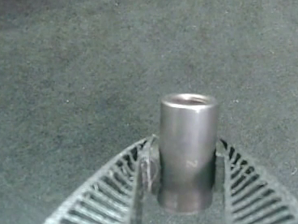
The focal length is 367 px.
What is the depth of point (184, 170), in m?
0.12
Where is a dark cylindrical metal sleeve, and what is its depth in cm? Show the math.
Location: (189, 127)
Endpoints: (181, 212), (192, 93)
Span in pixels = √((192 - 181)² + (212 - 93)²) = 120 px
Real span ≈ 3.9 cm
Distance = focal length · real span / span in pixels = 367 · 3.9 / 120 = 11.9 cm
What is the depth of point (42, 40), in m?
0.21
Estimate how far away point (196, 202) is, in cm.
12.1
